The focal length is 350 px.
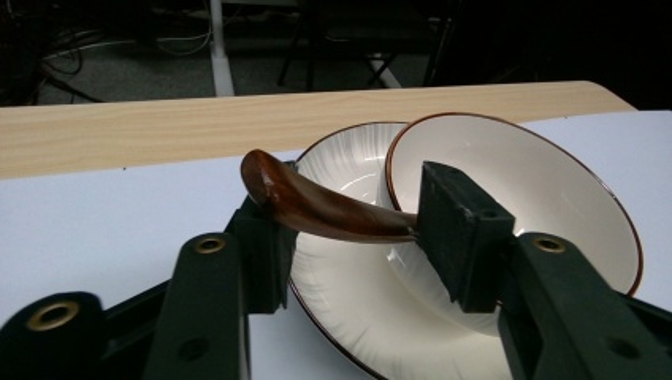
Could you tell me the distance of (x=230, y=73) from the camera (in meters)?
1.49

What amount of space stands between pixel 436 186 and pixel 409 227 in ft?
0.06

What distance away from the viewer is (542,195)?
18.7 centimetres

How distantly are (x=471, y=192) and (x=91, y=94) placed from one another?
5.035ft

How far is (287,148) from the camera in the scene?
29.2 cm

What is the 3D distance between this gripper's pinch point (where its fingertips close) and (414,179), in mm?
81

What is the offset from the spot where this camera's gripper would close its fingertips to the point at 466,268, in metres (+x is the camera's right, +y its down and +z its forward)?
(0.021, 0.011, -0.033)

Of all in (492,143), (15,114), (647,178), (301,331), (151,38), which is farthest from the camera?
(151,38)

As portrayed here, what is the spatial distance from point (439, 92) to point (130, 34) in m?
1.49

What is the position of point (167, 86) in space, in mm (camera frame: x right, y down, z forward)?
(-668, -412, 1354)

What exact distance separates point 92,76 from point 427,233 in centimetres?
162.0

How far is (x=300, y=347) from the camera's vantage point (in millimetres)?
165

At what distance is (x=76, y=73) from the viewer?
131.1 centimetres

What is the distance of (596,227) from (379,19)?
104.4 centimetres

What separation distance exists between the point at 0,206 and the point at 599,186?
31.6cm

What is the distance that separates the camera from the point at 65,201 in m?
0.20

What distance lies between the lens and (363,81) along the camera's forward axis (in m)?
1.60

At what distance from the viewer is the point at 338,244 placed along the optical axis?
7.76 inches

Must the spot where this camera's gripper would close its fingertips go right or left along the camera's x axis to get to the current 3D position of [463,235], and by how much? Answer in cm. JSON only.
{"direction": "right", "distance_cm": 2.0}

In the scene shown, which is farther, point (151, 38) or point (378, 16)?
point (151, 38)

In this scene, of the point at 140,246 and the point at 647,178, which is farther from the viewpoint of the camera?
the point at 647,178

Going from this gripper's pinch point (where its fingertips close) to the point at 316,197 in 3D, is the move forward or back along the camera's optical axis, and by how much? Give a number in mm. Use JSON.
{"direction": "back", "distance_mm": 35}

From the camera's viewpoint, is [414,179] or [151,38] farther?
[151,38]

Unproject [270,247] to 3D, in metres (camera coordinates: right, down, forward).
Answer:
(-0.015, 0.013, 0.079)

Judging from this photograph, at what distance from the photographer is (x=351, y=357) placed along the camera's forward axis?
0.13 meters

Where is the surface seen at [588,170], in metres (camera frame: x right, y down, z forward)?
(0.130, -0.010, 0.176)

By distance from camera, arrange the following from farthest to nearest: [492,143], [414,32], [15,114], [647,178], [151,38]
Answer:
[151,38], [414,32], [647,178], [15,114], [492,143]
